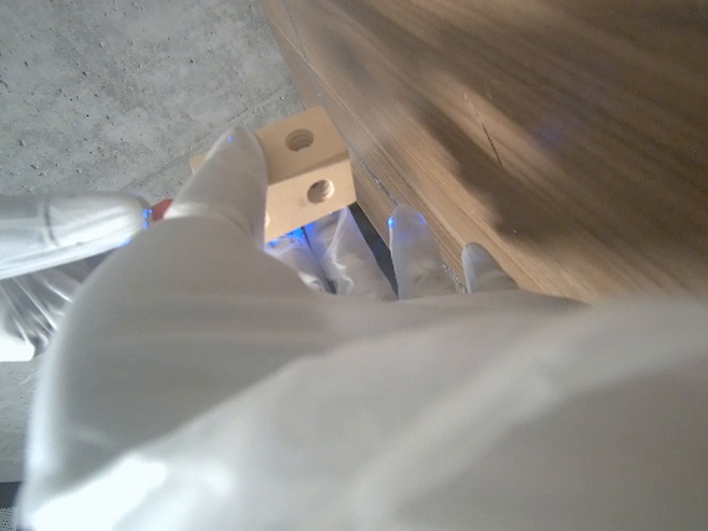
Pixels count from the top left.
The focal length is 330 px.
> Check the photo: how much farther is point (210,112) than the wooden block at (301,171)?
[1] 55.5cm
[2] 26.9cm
1
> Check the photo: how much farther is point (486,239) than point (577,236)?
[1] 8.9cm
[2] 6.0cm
1
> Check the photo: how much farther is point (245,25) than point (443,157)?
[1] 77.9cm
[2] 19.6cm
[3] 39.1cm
3
